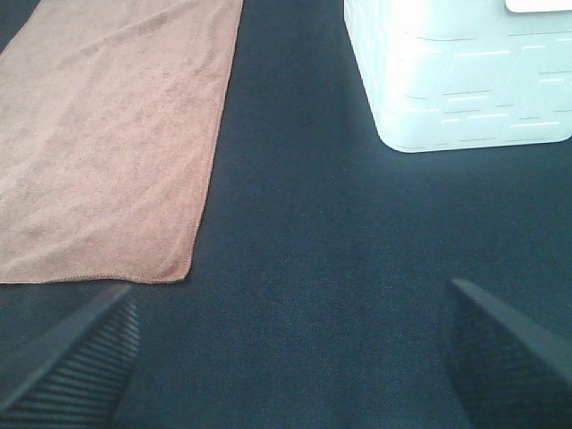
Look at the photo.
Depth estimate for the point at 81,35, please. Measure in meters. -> Around 0.61 meters
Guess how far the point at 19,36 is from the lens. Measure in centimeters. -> Around 60 centimeters
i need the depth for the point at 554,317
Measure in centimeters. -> Around 36 centimeters
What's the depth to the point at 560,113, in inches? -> Around 17 inches
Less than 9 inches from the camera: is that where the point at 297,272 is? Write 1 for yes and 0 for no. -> 0
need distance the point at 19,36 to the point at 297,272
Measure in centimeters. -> Around 51 centimeters
